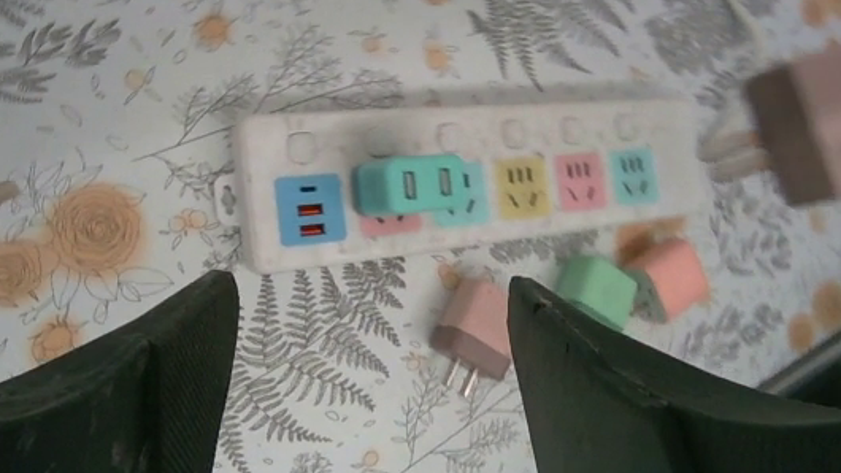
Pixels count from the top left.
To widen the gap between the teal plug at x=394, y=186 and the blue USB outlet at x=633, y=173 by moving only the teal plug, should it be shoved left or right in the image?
left

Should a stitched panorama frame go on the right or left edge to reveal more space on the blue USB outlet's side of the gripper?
right

